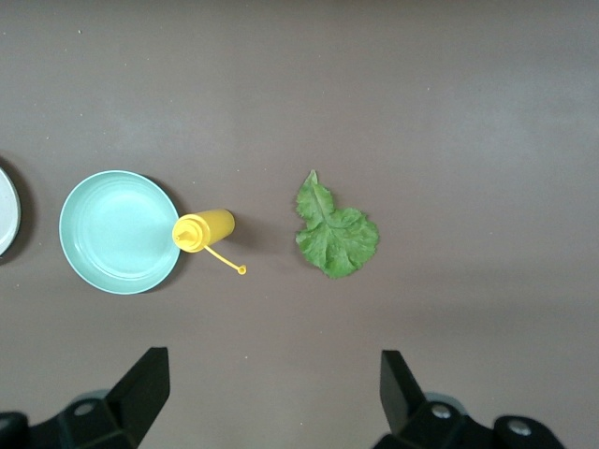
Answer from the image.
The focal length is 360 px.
can see the mint-green plate - True.
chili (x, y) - No chili in view.
pixel of the green lettuce leaf - (334, 235)
yellow squeeze bottle in frame - True.
